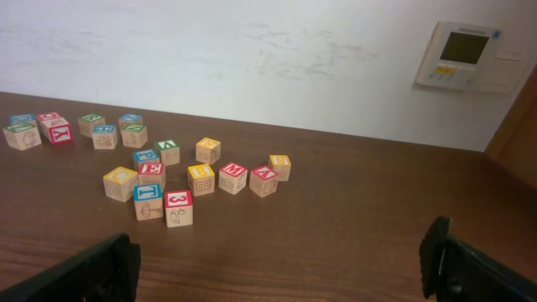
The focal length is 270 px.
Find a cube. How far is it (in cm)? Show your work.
Position in the image: (179, 205)
Endpoints: (178, 190), (180, 226)
Size in the image = √((180 − 178)² + (226 − 190)²) = 36 px
Actual size ≈ 4.2 cm
Depth = focal length × actual size / size in the image = 270 × 4.2 / 36 = 31.5 cm
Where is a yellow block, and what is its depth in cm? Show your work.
Position in the image: (200, 171)
Endpoints: (189, 173), (212, 169)
Size in the image = √((212 − 189)² + (173 − 169)²) = 23 px
Actual size ≈ 3.1 cm
Depth = focal length × actual size / size in the image = 270 × 3.1 / 23 = 36.4 cm
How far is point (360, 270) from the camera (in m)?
0.308
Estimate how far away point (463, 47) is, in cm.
54.3
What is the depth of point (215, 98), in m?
0.605
